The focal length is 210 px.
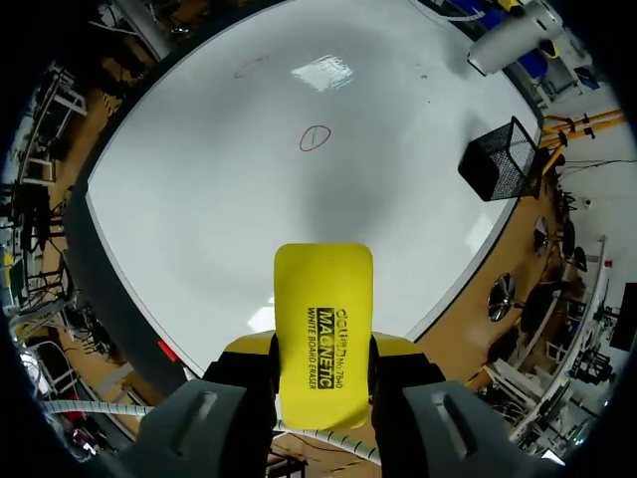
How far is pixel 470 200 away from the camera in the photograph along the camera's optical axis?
237 mm

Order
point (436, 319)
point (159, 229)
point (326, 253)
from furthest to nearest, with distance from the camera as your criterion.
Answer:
point (436, 319) > point (159, 229) > point (326, 253)

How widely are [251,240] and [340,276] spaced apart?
0.150 m

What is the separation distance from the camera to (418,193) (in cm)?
23.1

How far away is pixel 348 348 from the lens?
0.314 ft

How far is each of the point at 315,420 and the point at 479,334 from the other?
1.662 metres

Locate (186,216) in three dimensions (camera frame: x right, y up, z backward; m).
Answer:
(-0.168, 0.033, -0.216)

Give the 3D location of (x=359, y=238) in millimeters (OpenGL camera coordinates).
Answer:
(40, 6, -230)

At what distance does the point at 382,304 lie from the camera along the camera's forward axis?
0.236 meters

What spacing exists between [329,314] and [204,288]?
7.63 inches

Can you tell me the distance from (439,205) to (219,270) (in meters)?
0.279

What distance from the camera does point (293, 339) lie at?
9.6 centimetres

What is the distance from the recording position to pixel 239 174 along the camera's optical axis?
0.218m

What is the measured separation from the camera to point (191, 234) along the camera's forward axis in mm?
218

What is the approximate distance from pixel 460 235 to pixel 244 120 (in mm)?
315

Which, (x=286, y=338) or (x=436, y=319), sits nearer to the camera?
(x=286, y=338)

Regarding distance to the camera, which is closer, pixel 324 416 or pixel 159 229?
pixel 324 416

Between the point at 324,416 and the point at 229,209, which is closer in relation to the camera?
the point at 324,416

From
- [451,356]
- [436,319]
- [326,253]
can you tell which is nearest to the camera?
[326,253]

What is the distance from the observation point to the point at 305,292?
0.332 ft

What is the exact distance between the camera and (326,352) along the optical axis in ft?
0.310

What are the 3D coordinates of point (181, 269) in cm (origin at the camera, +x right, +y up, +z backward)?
(-17.9, -3.2, -21.9)
